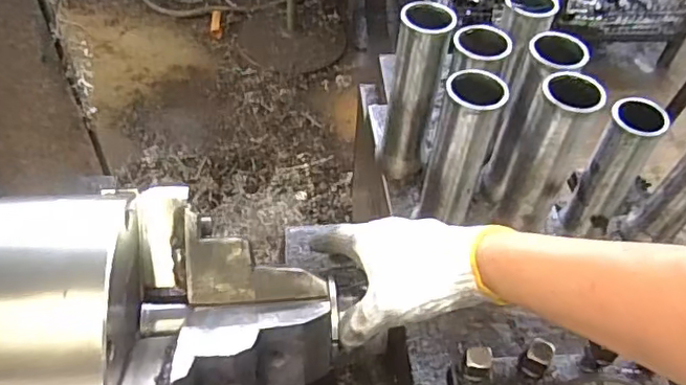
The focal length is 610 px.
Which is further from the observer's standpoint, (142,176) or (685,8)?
(685,8)

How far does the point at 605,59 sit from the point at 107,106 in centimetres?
166.5

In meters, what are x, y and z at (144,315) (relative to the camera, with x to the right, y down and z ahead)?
(-0.150, 0.093, 0.457)

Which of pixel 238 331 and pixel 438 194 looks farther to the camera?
pixel 438 194

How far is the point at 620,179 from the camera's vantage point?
0.607 meters

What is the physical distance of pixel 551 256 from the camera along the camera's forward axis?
0.360m

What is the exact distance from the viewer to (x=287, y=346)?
0.442 m

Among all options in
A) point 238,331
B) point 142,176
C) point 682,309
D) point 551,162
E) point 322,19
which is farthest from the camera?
point 322,19

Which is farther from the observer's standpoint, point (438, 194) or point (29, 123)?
point (29, 123)

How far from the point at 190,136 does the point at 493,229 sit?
164.2cm

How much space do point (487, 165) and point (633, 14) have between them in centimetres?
175.3

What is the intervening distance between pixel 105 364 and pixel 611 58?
6.884 ft

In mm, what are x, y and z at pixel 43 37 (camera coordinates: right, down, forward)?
(-369, -191, 755)

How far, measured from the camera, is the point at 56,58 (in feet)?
2.595

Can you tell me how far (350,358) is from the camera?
712 millimetres

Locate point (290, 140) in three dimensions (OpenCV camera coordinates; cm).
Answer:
(-16.4, -16.1, 191.0)

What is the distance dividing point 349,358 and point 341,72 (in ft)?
5.107

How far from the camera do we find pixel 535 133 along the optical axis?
53.5cm

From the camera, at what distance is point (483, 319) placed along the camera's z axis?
0.595 meters

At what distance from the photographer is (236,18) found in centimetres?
228.2

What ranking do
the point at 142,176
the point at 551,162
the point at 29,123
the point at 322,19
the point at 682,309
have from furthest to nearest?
the point at 322,19 → the point at 142,176 → the point at 29,123 → the point at 551,162 → the point at 682,309

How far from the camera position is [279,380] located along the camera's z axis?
0.450 m

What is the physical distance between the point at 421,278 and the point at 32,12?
1.972 ft
